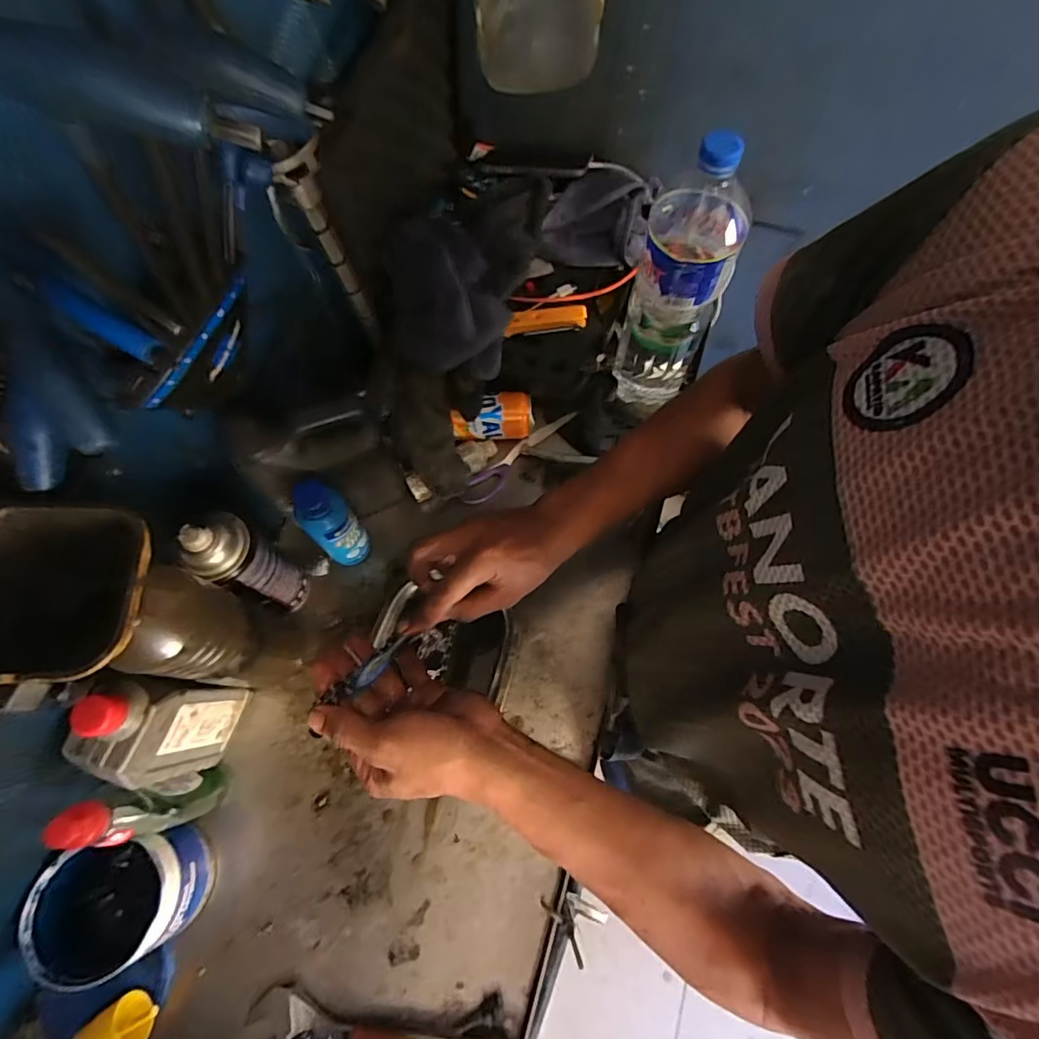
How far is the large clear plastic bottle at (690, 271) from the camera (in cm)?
52.8
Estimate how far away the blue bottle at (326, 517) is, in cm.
53.3
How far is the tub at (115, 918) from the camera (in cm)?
44.9
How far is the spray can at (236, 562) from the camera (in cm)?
49.7
